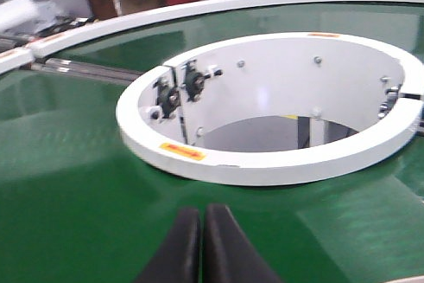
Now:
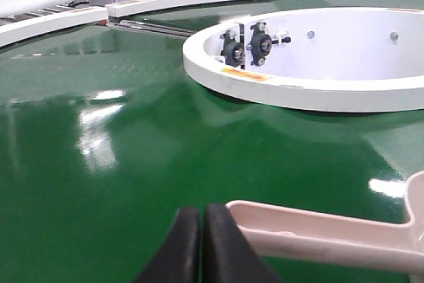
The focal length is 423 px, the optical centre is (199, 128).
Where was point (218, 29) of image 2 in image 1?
[150, 79]
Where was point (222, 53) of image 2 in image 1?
[157, 101]
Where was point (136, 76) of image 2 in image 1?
[72, 149]
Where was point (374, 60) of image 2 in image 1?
[302, 83]
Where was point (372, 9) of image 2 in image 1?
[295, 36]
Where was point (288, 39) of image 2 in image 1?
[220, 72]
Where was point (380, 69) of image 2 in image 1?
[308, 91]
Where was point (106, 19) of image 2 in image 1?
[31, 61]
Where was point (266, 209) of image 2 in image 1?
out of view
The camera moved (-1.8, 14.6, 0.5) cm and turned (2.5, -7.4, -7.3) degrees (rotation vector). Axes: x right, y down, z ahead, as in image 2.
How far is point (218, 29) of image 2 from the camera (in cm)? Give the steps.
In image 1: (150, 79)
Lens distortion: small
With the camera's turn undone = (150, 79) rotated by (-2.5, 7.4, 7.3) degrees = (210, 96)
Shift in y = 96 − 29 = 67 px
Pixels from centre = 96 − 128 = -32 px
Depth = (focal length × move down − pixels from centre × move ahead) ÷ shift = (423 × 14.6 − (-32) × 0.5) ÷ 67 = (6175.8 − (-16)) ÷ 67 = 6191.8 ÷ 67 = 92.4 cm
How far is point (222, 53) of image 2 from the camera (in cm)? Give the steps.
In image 1: (157, 101)
Lens distortion: small
With the camera's turn undone = (157, 101) rotated by (-2.5, 7.4, 7.3) degrees = (214, 118)
Shift in y = 118 − 53 = 65 px
Pixels from centre = 118 − 128 = -10 px
Depth = (focal length × move down − pixels from centre × move ahead) ÷ shift = (423 × 14.6 − (-10) × 0.5) ÷ 65 = (6175.8 − (-5)) ÷ 65 = 6180.8 ÷ 65 = 95.1 cm
